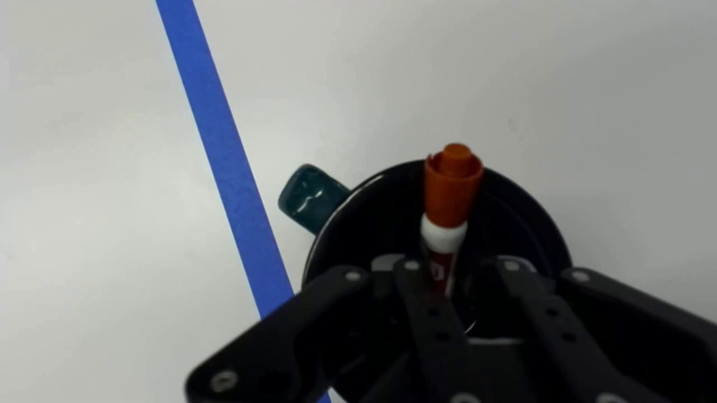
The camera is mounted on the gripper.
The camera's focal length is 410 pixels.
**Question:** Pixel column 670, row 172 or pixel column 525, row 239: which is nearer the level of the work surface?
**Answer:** pixel column 670, row 172

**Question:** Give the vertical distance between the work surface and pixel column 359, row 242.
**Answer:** 8.8 cm

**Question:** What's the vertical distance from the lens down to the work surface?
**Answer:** 25.5 cm

